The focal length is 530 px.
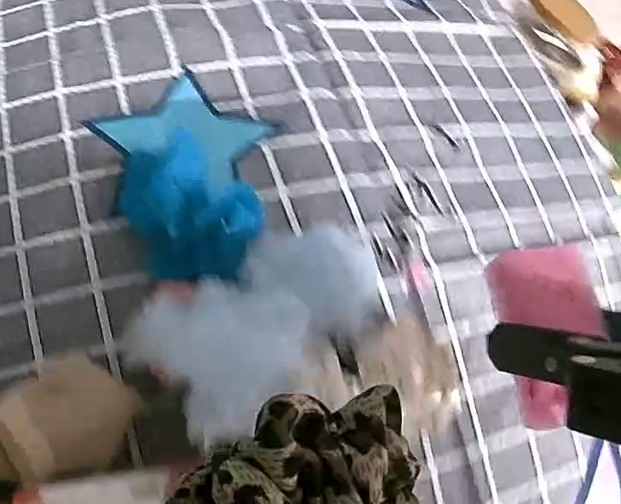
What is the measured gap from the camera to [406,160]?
379 mm

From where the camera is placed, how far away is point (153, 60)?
364 mm

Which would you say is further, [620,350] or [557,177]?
[557,177]

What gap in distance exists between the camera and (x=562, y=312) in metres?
0.188

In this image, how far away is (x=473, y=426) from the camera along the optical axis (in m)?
0.313

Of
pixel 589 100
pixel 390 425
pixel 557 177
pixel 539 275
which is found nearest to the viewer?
pixel 390 425

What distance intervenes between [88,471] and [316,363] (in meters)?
0.122

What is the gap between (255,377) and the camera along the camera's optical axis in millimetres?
195

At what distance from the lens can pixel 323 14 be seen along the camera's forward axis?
0.426 metres

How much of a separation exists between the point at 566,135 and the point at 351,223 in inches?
10.04

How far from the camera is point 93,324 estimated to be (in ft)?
0.914

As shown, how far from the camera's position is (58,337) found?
0.270 metres

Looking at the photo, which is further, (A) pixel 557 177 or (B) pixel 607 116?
(B) pixel 607 116

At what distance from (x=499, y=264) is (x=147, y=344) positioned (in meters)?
0.145

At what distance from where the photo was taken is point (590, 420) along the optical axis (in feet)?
0.389

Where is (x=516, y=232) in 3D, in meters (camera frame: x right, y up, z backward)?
(0.158, 0.022, -0.382)

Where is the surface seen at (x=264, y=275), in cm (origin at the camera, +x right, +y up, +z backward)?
(-2.1, -1.1, -24.4)

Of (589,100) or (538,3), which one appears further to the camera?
(589,100)

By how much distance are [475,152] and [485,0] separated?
0.765 feet

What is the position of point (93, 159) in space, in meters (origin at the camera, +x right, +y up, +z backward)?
(-0.138, 0.066, -0.321)

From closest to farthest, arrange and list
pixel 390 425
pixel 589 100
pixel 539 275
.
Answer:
pixel 390 425 → pixel 539 275 → pixel 589 100

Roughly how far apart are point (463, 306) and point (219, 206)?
17.7 centimetres

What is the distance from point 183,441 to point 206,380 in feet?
0.326
